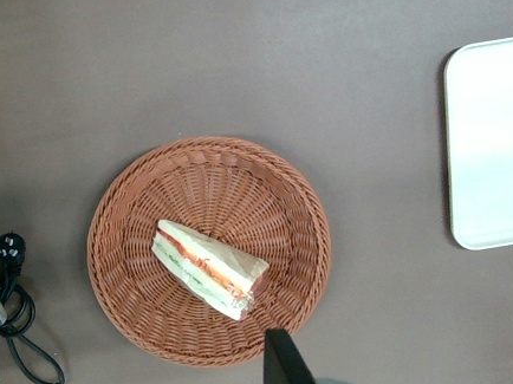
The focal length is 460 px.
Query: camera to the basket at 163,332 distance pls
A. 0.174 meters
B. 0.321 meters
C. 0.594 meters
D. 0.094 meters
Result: C
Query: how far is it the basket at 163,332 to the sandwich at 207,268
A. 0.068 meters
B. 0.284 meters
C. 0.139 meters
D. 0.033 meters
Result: C
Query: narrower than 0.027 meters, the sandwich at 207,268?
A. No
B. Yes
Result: A
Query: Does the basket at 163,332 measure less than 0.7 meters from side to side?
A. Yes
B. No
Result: A
